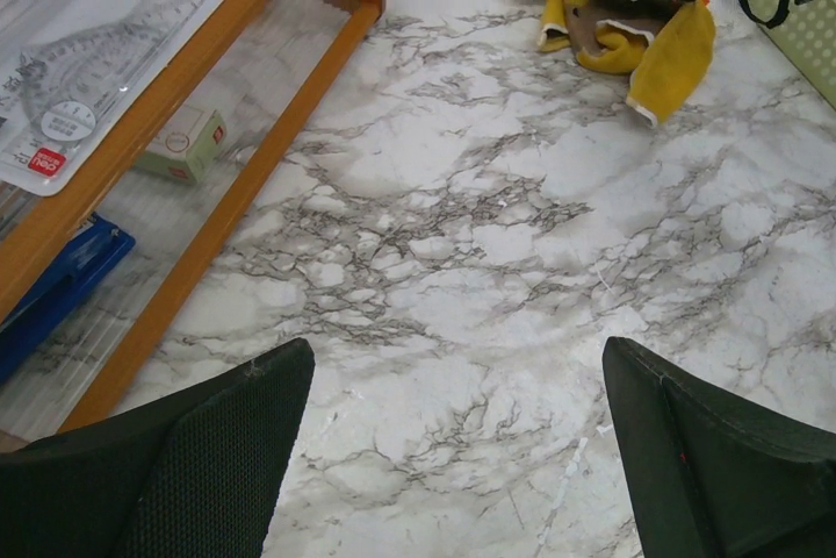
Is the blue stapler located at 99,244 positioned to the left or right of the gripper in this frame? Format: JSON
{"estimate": "left"}
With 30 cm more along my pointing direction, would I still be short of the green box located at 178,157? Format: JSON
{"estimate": false}
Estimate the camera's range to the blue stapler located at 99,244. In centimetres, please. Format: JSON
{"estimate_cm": 36.5}
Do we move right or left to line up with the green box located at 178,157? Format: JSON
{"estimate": "left"}
